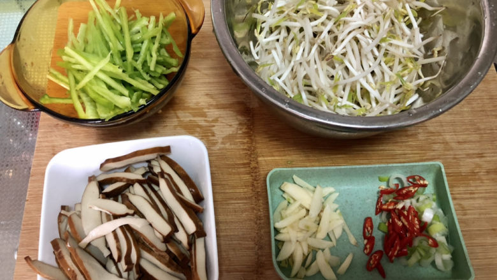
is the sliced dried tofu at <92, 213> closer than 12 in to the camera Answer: No
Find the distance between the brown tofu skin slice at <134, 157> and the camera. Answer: 16.1 in
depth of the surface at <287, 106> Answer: 13.9 in
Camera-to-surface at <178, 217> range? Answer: 15.2 in
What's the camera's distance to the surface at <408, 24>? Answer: 17.8 in
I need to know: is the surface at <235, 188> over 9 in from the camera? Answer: Yes
